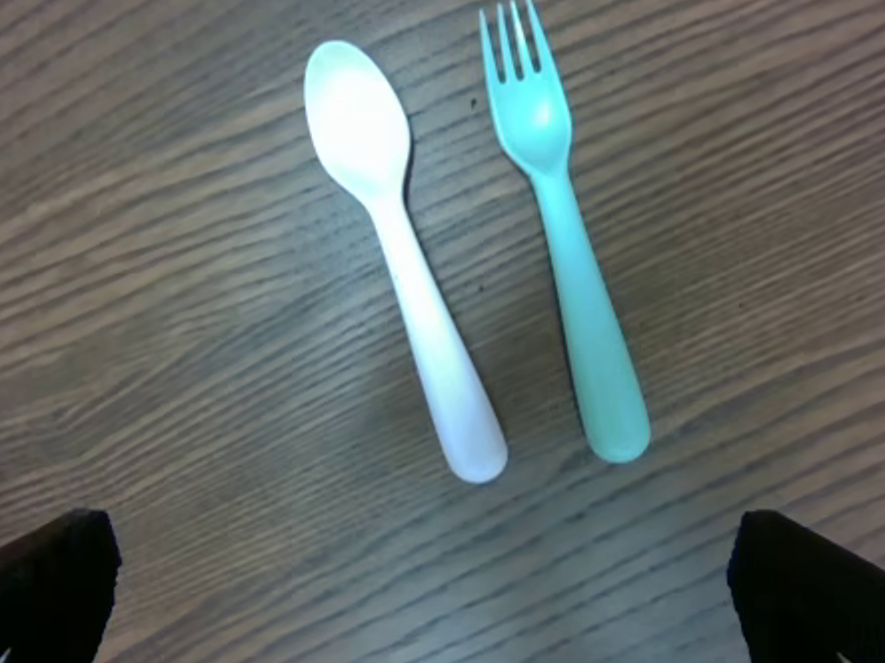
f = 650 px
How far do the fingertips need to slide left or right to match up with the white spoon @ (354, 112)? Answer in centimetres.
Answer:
left 2.1 centimetres
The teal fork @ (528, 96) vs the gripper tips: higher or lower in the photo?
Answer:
higher
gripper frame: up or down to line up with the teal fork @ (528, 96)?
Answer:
up
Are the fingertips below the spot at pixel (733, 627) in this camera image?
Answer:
no
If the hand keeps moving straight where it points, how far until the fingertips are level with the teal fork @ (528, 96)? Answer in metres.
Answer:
0.155 metres
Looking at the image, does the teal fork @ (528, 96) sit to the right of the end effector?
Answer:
yes
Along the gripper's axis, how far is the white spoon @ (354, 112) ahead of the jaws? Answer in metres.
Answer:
0.154 metres
